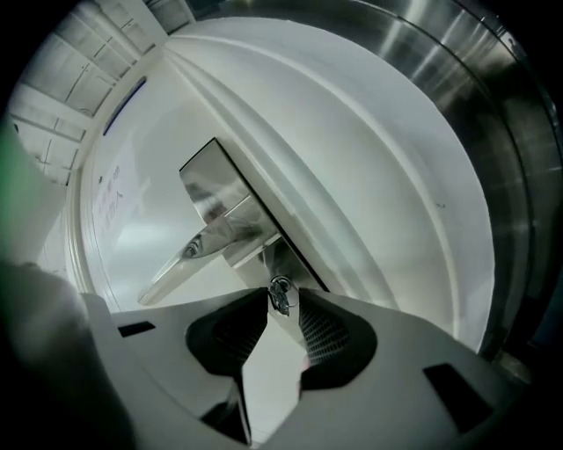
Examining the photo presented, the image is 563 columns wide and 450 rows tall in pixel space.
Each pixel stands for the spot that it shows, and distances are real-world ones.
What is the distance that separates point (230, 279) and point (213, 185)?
11.2cm

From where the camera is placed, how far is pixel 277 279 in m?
0.126

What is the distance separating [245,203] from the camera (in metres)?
0.130

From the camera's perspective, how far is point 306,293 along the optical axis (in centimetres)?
10.3

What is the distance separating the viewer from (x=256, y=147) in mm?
111

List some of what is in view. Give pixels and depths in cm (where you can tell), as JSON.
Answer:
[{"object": "steel plate", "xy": [220, 190], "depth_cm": 13.7}, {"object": "key", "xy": [279, 290]}, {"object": "lever handle", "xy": [201, 248], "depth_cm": 7.8}]

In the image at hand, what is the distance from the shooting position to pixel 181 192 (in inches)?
5.94

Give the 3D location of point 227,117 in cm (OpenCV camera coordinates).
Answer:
(-5.9, -11.6, 11.4)

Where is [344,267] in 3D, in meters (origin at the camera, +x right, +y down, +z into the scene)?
(0.053, 0.037, 0.105)

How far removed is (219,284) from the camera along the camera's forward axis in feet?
0.479

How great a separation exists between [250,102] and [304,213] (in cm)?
12.8

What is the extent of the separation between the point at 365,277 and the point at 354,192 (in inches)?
2.96

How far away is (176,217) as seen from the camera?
15.2 cm

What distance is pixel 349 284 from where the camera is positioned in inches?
4.20

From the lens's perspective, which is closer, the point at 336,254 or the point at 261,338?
the point at 336,254

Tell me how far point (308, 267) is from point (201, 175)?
161mm

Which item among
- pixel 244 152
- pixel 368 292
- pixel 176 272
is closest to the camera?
pixel 176 272
